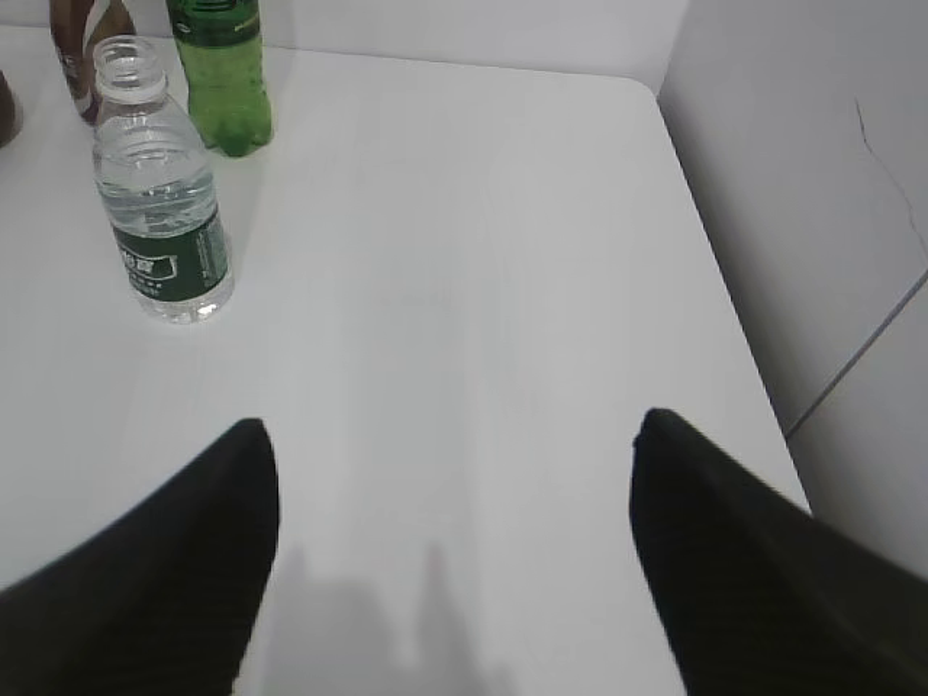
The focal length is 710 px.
<question>Which horizontal and vertical shift centers the end effector on the green soda bottle?</question>
<answer>5.8 inches to the left and 2.0 inches up</answer>
<question>Would the green soda bottle remain out ahead of the end effector after it moves 40 inches forward?</question>
<answer>nope</answer>
